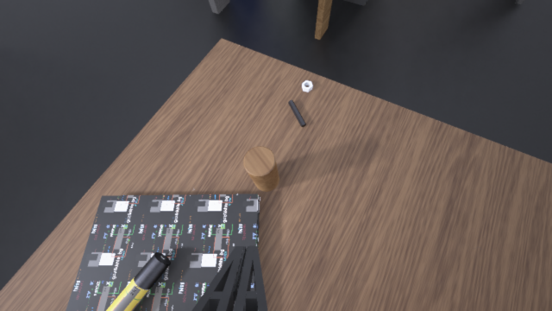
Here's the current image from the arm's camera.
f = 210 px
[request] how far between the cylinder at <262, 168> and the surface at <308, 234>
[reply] 9.2 centimeters
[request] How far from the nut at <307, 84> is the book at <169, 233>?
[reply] 24.8 centimeters
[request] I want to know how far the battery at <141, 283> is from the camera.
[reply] 18.8 centimeters
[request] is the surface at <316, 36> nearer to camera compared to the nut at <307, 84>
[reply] No
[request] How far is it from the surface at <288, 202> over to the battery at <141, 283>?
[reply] 15.5 centimeters
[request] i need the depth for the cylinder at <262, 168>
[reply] 18.8 centimeters
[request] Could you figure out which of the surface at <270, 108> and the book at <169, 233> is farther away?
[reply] The surface at <270, 108>
